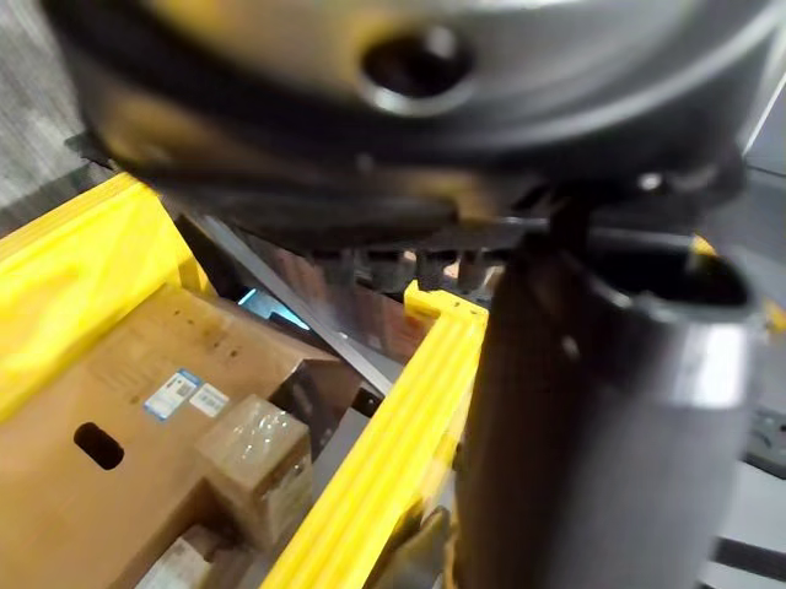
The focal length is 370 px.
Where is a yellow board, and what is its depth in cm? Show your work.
Location: (89, 260)
Edge pixels: (26, 226), (96, 338)
Apparent span = sqrt((96 - 26)^2 + (338 - 226)^2) = 132 px
True span: about 15.9 cm
Distance = focal length * true span / apparent span = 370 * 15.9 / 132 = 44.6 cm
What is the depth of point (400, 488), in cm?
25.1
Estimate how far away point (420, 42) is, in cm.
3.9
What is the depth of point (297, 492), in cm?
40.9
